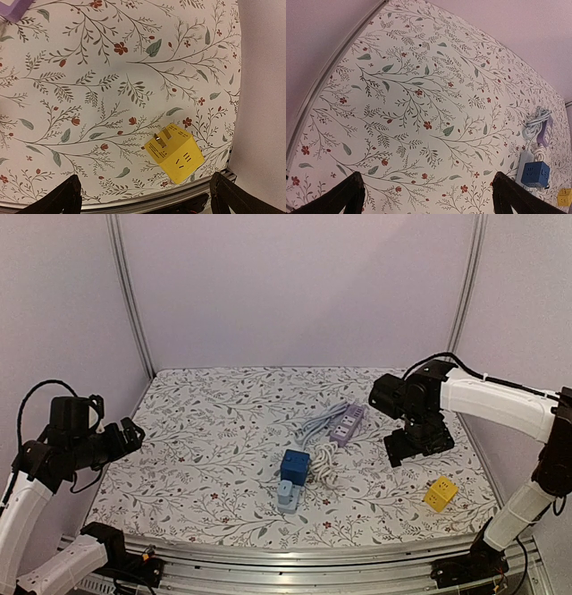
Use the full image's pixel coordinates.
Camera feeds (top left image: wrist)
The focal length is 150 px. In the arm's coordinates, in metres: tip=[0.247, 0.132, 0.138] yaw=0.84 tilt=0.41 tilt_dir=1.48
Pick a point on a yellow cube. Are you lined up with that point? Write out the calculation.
Yellow cube: pixel (174, 154)
Spot straight below the gripper: (114, 127)
Gap right in the image ≈ 0.064 m
Gap up in the image ≈ -0.027 m
Image right, in the arm's axes = (cos(yaw), sin(yaw)) = (cos(0.84), sin(0.84)) = (0.667, 0.745)
Image up, in the arm's axes = (-sin(yaw), cos(yaw)) = (-0.745, 0.667)
Move = gap right · image right + gap up · image up = 0.064 · (0.667, 0.745) + (-0.027) · (-0.745, 0.667) = (0.063, 0.030) m
New position = tip + move = (0.247, 0.132) + (0.063, 0.030) = (0.310, 0.162) m
Distance to move = √(0.063² + 0.030²) = 0.070 m
Lined up (within 0.02 m)? 0.070 ≥ 0.02, so no
